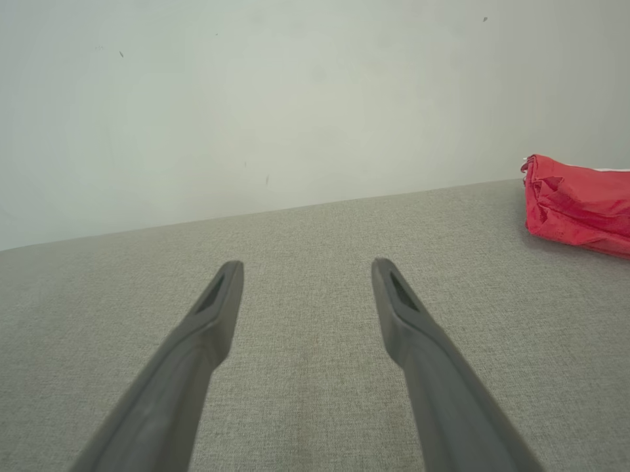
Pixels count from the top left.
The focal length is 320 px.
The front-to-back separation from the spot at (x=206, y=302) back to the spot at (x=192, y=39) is forty-four centimetres.
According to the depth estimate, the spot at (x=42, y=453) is nineteen centimetres from the camera.
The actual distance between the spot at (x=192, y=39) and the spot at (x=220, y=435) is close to fifty-seven centimetres.
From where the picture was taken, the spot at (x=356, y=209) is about forty-two centimetres away.
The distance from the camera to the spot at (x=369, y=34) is fifty-one centimetres.
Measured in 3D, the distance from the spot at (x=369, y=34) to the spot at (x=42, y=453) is sixty-one centimetres.
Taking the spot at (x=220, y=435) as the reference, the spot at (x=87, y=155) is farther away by forty-four centimetres.
